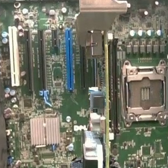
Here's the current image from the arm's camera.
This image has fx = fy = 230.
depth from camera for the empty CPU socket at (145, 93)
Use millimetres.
356 mm
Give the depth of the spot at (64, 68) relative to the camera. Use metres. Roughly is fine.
0.35 m
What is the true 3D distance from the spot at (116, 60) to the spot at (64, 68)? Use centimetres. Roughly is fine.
8 cm
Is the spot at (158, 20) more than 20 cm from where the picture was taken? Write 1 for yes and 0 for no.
1
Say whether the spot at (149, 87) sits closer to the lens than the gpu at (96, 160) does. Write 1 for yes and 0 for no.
0
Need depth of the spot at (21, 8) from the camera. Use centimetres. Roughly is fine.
35 cm
